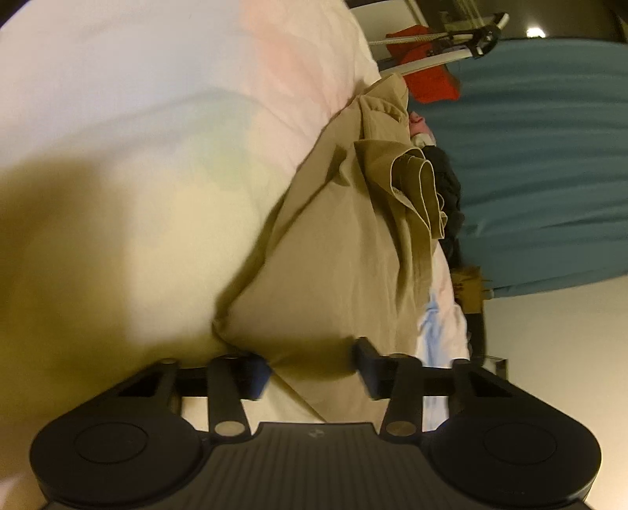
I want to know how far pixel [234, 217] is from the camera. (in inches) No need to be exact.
~6 inches.
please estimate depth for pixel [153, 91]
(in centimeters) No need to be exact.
~11 centimeters.
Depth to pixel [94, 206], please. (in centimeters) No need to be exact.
~9 centimeters.
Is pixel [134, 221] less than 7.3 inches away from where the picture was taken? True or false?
True.
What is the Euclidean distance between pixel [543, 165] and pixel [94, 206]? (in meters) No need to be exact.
~2.19 meters.
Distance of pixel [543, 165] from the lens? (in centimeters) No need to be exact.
~144 centimeters.
